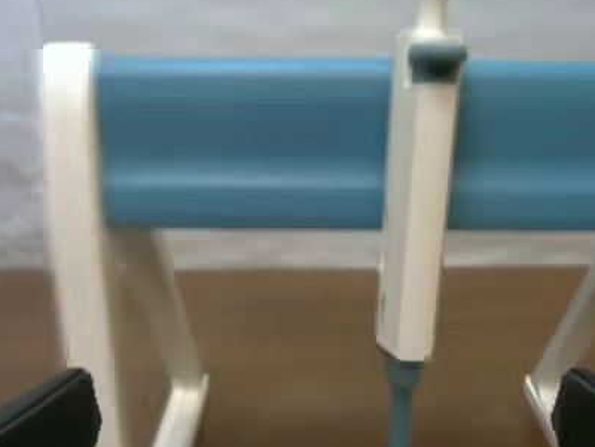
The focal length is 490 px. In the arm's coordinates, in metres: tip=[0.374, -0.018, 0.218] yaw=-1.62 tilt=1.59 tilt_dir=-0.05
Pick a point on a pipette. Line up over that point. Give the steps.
Pipette: at (418, 209)
Where the gripper would land: below the picture
Error right in the picture: about 0.034 m
Error up in the picture: about 0.099 m
Picture right, in the arm's axes = (cos(yaw), sin(yaw)) = (cos(-1.62), sin(-1.62)) = (-0.049, -0.999)
Picture up, in the arm's axes = (-sin(yaw), cos(yaw)) = (0.999, -0.049)
Move = error right * picture right + error up * picture up = 0.034 * (-0.049, -0.999) + 0.099 * (0.999, -0.049) = (0.097, -0.039) m
Target = tip + move = (0.374, -0.018) + (0.097, -0.039) = (0.471, -0.057) m
Distance to move = sqrt(0.097^2 + (-0.039)^2) = 0.105 m
Lined up to begin with (within 0.02 m)? 0.105 >= 0.02, so no
